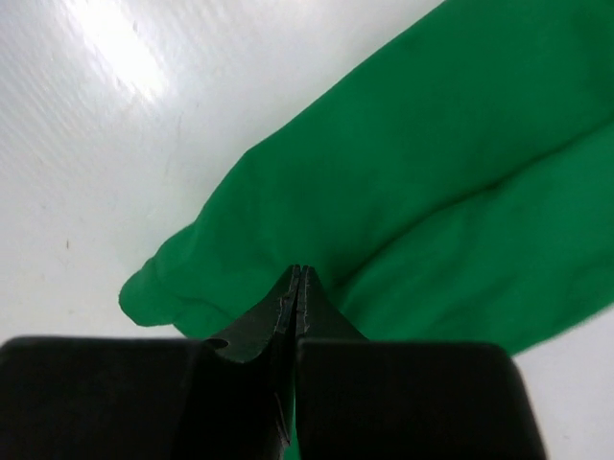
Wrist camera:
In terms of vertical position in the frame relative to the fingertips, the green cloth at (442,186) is further up.
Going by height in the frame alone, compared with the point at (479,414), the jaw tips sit higher.
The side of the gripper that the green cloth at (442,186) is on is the right.
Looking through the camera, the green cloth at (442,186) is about 17.3cm away.
